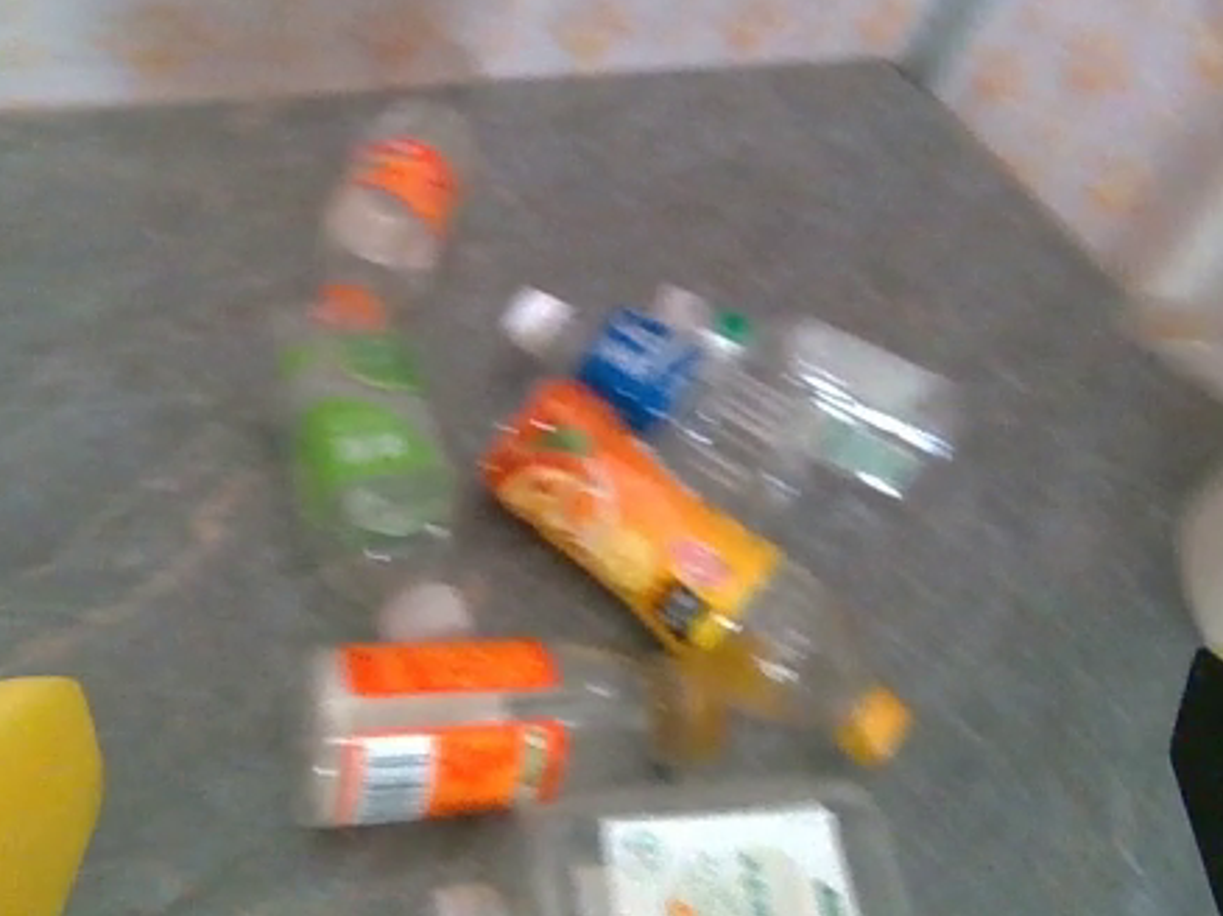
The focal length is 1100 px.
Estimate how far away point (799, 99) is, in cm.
85.5
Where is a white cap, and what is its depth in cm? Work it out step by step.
Pixel: (428, 610)
Edges: (381, 611), (467, 611)
Apparent size = 467 - 381 = 86 px
True size: about 3.3 cm
Depth = focal length * true size / apparent size = 1100 * 3.3 / 86 = 42.2 cm
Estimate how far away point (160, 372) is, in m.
0.499
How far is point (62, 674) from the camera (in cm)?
39.6
